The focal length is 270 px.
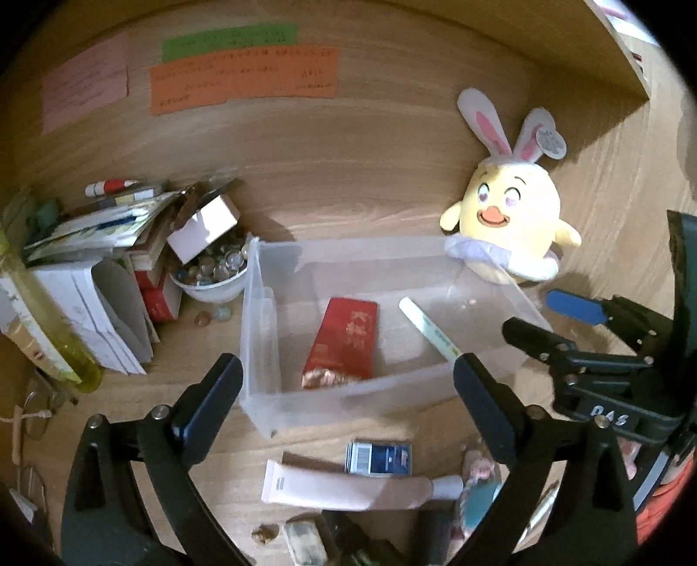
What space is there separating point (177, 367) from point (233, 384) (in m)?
0.180

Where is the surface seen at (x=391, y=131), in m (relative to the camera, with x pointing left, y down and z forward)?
(-0.054, -0.189, 0.295)

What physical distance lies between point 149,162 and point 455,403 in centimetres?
41.1

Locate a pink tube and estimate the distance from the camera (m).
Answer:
[340, 490], 0.145 m

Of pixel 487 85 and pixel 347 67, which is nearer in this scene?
pixel 347 67

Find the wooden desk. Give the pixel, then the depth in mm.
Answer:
(370, 205), 358 mm

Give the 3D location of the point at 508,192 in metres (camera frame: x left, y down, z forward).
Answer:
(-0.198, -0.110, 0.275)

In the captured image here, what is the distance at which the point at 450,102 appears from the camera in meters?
0.282

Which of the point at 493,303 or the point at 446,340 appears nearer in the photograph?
the point at 446,340

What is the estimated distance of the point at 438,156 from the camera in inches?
13.16

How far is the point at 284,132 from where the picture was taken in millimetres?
261

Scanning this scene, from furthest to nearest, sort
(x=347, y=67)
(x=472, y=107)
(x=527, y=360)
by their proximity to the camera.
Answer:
(x=472, y=107) → (x=527, y=360) → (x=347, y=67)

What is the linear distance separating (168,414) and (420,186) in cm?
38.1

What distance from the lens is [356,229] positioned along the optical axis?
14.75 inches

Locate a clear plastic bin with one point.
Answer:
(262, 331)

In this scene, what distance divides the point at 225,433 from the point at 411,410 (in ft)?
0.526

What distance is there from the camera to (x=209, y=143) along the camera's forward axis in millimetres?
239

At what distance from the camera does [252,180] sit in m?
0.285

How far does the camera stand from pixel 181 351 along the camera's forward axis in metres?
0.232

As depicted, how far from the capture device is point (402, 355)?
0.254 m
